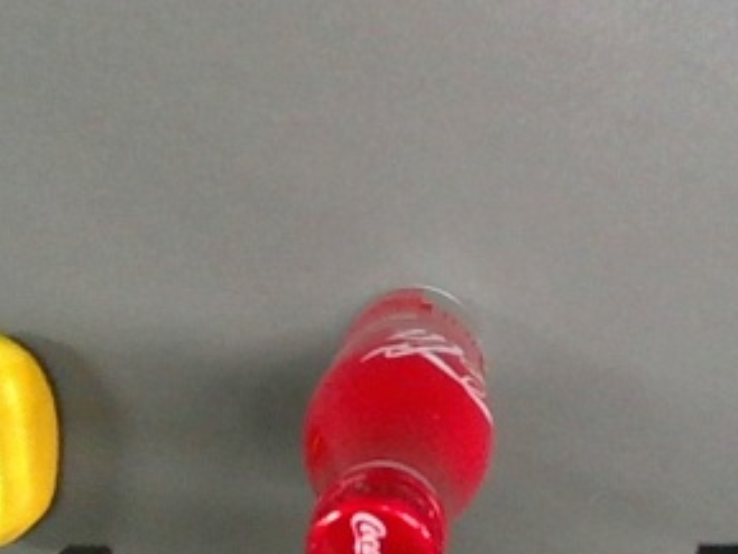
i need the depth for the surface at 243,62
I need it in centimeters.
35.9
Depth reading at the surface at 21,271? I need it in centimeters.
37.7
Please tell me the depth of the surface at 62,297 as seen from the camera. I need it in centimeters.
37.7
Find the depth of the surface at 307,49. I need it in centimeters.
35.7
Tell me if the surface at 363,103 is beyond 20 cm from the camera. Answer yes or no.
yes
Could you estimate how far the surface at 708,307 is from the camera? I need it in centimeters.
35.9
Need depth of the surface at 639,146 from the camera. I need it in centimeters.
35.2
